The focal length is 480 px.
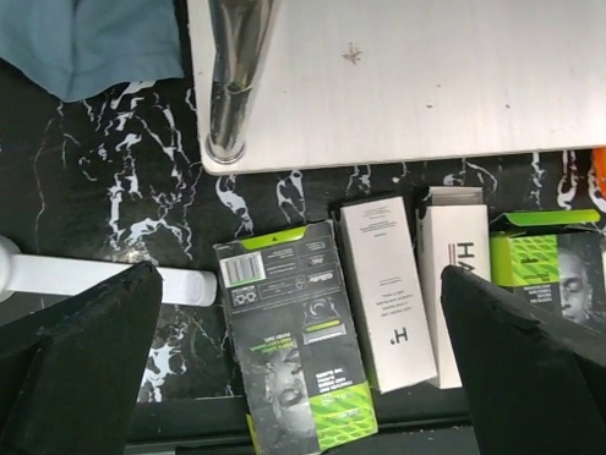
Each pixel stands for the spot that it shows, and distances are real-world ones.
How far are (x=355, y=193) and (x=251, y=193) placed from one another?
3.87 inches

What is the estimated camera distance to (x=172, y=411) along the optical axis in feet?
1.381

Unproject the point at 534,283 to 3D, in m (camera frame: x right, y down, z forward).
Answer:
(0.207, 0.050, 0.423)

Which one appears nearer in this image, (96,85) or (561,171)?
(96,85)

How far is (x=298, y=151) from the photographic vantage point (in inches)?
14.96

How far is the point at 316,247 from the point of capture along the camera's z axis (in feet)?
1.278

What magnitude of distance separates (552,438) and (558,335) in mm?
19

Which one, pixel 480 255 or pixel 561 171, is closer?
pixel 480 255

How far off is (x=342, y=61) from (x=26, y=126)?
0.274 meters

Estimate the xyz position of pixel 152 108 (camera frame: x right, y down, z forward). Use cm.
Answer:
(-13.4, -10.6, 42.4)

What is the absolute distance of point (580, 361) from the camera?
7.8cm

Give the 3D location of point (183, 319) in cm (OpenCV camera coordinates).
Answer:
(-10.5, 8.1, 42.1)

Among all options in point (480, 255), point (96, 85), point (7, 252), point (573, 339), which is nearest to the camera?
point (573, 339)

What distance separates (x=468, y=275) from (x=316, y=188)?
319mm

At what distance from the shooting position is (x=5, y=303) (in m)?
0.397

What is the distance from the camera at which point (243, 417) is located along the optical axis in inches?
16.97

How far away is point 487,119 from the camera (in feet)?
1.348

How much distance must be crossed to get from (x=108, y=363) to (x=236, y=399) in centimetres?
34.3

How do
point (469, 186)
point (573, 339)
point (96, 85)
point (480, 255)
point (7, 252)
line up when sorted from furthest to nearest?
point (469, 186) > point (480, 255) > point (96, 85) > point (7, 252) > point (573, 339)

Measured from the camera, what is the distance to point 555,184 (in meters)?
0.492

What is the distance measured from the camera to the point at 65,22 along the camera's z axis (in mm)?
385

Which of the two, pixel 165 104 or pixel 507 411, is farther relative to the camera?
pixel 165 104

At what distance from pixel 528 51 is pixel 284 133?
0.237 metres
